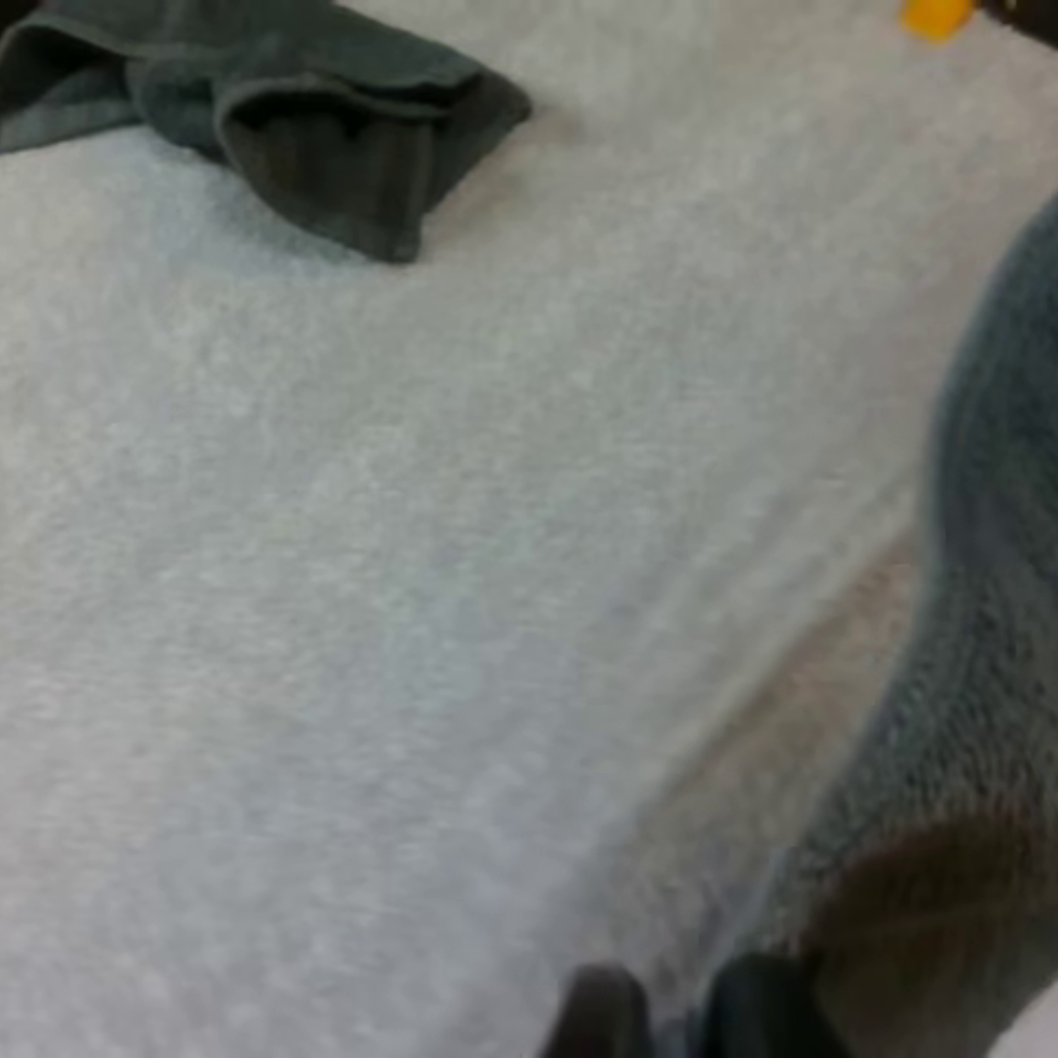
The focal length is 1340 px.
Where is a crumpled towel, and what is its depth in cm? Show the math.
Location: (265, 100)
Edges: (4, 37), (477, 162)
Span in the image = √((477 - 4)² + (162 - 37)²) = 489 px
Real span ≈ 19.0 cm
Distance = focal length · real span / span in the image = 1340 · 19.0 / 489 = 52.1 cm
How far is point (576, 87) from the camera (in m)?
0.580
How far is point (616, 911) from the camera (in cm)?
39.9
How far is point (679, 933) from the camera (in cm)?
39.6
